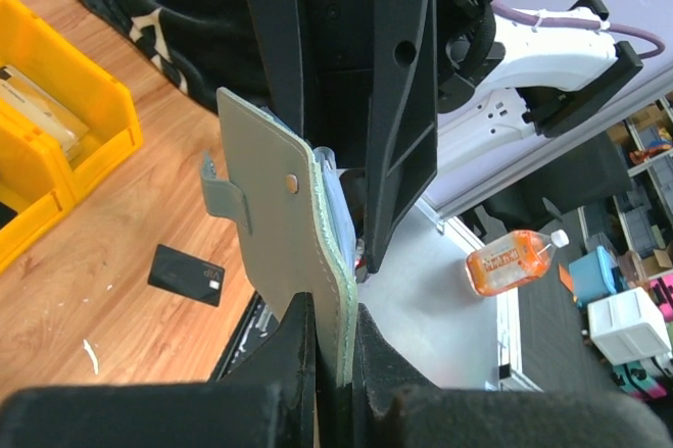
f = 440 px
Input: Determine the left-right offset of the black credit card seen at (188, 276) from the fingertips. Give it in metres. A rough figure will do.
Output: left by 0.18
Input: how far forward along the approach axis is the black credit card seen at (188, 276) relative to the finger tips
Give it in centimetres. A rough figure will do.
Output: 22
